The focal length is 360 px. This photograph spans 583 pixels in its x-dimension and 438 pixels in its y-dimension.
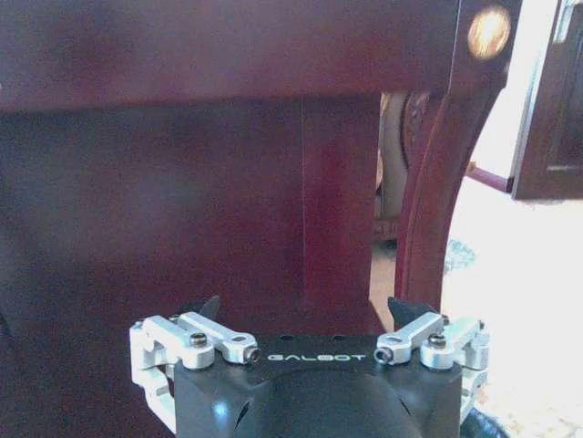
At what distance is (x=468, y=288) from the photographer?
1179 millimetres

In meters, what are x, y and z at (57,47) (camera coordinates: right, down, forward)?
(-0.197, -0.149, 0.305)

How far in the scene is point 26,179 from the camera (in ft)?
2.45

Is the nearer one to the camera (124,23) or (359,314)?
(124,23)

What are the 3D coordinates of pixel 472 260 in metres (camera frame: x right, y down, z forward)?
(0.704, 0.150, 1.343)

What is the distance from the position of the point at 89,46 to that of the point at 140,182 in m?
0.48

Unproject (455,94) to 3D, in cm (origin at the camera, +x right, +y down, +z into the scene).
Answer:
(19.1, -14.4, 40.1)

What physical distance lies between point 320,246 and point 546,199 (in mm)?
1622

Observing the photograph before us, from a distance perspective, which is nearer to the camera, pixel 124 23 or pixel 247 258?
pixel 124 23

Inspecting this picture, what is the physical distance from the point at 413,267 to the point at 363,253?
1.256ft

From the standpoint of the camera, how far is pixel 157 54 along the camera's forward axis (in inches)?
12.61

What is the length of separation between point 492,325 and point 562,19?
146.6 centimetres

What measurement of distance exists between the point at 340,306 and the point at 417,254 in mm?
484

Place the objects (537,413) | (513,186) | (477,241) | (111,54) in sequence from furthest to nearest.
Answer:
(513,186) → (477,241) → (537,413) → (111,54)

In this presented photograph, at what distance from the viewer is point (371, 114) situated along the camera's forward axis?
80.1cm

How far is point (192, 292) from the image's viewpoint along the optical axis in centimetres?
93.1

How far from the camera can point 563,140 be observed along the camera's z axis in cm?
177.1

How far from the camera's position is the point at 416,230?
53.0 centimetres

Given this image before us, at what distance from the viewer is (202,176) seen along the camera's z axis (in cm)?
82.4

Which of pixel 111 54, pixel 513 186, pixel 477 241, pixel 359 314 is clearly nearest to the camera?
pixel 111 54

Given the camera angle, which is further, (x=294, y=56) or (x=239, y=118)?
(x=239, y=118)

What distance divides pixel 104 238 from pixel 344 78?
62.6 cm

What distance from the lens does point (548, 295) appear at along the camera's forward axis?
1.12 metres
